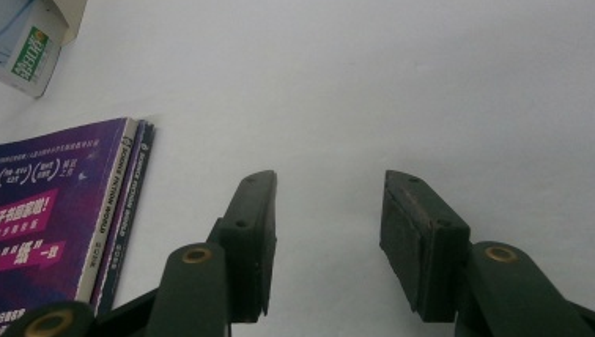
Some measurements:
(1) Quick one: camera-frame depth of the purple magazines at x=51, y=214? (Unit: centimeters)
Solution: around 17.9 cm
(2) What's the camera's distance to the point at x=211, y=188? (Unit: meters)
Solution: around 0.166 m
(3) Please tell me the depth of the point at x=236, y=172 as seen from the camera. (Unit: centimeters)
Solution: around 16.3 cm
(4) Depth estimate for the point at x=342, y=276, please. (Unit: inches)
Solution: around 4.8 in
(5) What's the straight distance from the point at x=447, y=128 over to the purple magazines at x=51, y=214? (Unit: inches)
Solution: around 7.7 in
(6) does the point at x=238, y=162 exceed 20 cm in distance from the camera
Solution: no
